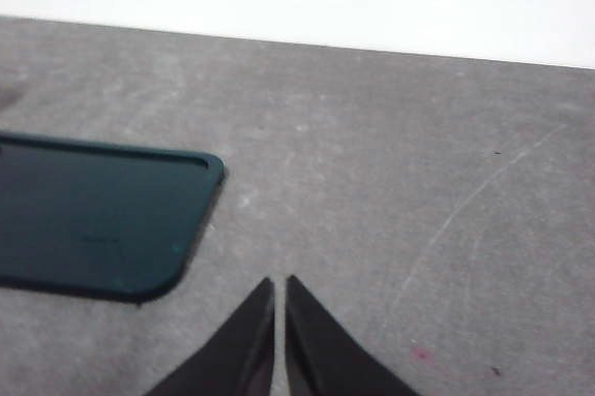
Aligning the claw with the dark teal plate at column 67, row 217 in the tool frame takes 14.6 cm left and 7.0 cm down.
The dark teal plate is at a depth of 32.5 cm.
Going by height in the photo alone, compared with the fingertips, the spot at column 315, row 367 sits lower.
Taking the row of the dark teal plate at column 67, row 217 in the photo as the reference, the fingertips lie below it.
